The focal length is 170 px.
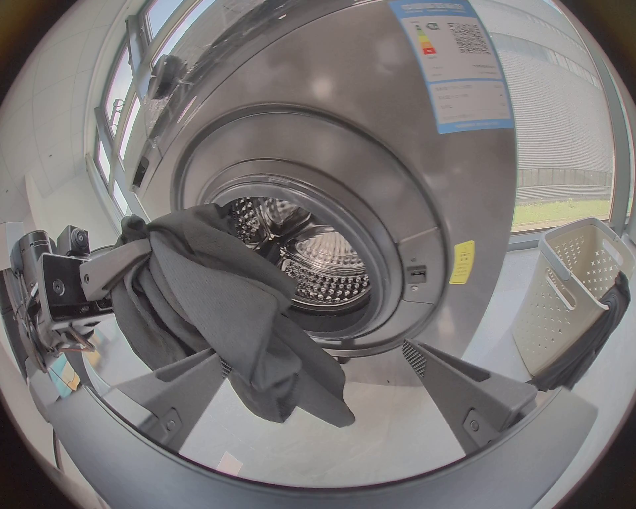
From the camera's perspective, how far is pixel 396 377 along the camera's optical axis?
366 mm

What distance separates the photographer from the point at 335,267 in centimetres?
53.0

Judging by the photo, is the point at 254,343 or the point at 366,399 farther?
the point at 366,399

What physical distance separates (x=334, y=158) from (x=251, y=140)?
8.6cm

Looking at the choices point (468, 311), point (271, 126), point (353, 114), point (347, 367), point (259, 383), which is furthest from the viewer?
point (347, 367)

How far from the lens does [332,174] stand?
0.487 feet

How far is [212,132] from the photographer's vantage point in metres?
0.145

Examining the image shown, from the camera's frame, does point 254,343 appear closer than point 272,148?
Yes

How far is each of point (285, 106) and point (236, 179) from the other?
0.330ft

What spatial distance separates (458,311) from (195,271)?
0.924ft

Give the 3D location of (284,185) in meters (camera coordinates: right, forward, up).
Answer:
(-0.034, 0.166, 0.070)

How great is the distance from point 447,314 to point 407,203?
16.5cm

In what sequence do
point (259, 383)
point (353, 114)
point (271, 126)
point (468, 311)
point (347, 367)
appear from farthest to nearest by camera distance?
1. point (347, 367)
2. point (468, 311)
3. point (271, 126)
4. point (353, 114)
5. point (259, 383)

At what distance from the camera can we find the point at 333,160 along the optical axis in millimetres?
138

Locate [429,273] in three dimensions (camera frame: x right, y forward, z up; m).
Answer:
(0.123, 0.171, -0.021)

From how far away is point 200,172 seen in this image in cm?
18.7

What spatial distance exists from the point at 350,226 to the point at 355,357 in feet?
1.020

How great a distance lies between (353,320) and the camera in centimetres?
29.8

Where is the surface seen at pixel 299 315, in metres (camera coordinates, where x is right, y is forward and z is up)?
(-0.042, 0.396, -0.146)

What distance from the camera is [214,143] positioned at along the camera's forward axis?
0.156 meters

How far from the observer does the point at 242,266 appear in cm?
11.6

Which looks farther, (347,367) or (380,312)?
(347,367)

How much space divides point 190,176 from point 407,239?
284 mm
